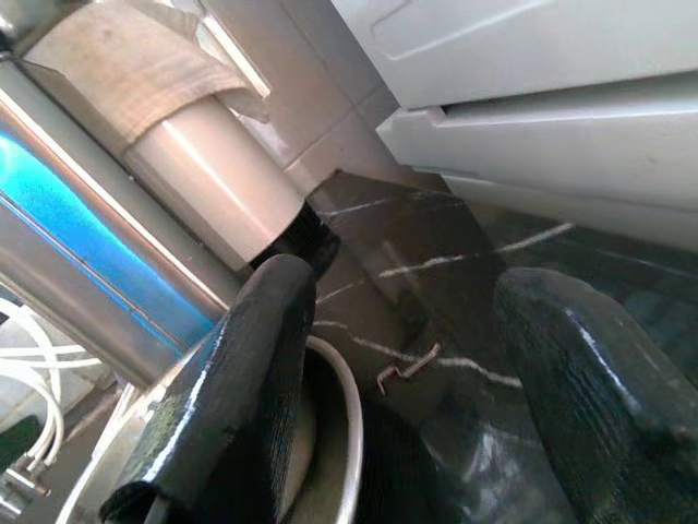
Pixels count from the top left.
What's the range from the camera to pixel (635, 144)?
175 mm
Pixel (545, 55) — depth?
192 mm
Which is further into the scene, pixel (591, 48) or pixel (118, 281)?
pixel (118, 281)
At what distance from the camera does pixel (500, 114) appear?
250 mm
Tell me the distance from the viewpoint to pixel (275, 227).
373 mm
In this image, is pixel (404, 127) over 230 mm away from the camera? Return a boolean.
true
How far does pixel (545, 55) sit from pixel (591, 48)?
25 mm
